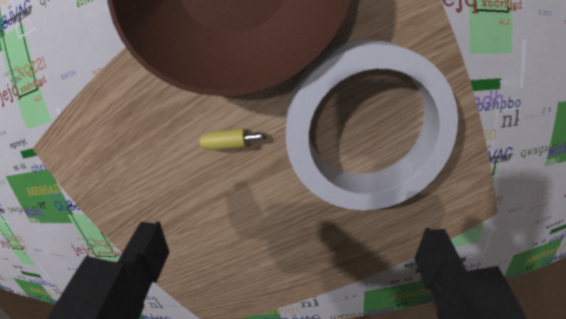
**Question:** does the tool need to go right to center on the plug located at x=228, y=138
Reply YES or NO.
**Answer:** NO

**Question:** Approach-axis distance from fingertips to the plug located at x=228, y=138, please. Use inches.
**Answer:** 3.1

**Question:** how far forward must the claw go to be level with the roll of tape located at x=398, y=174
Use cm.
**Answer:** 7.8

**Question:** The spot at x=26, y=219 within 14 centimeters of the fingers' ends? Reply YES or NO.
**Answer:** NO

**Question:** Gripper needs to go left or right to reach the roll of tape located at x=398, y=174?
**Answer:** right

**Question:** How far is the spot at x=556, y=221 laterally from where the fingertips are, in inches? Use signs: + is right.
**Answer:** +11.1

